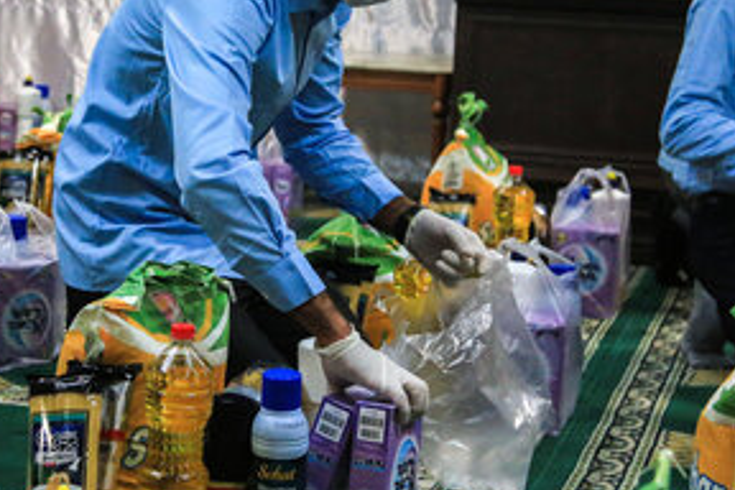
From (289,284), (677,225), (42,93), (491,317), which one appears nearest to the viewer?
(289,284)

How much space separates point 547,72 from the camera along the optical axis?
538cm

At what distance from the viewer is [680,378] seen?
150 inches

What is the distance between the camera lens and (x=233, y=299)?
2.75 m

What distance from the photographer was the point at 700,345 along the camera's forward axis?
393 centimetres

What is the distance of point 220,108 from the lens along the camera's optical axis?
242 centimetres

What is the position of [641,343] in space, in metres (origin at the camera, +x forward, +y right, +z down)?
(4.15, 0.69, 0.25)

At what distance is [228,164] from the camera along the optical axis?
7.83 ft

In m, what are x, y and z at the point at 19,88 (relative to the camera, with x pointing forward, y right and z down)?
(7.19, -1.55, -0.70)

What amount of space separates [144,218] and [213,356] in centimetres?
40

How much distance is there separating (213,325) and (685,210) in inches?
104

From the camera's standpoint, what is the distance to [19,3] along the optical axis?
7193mm

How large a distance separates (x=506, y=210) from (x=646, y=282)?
72 cm

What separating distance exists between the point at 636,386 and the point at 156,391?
163cm

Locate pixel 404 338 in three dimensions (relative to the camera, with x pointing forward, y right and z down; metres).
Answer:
(3.13, 0.07, 0.18)

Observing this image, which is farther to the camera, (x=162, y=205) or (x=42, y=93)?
(x=42, y=93)

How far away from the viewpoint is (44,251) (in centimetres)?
368

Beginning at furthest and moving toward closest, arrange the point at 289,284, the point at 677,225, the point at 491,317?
the point at 677,225, the point at 491,317, the point at 289,284

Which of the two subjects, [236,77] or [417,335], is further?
[417,335]

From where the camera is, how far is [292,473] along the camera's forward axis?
2360 millimetres

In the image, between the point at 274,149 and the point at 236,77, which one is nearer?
the point at 236,77

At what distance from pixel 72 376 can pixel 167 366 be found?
14 cm

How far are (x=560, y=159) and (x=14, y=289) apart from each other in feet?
7.65
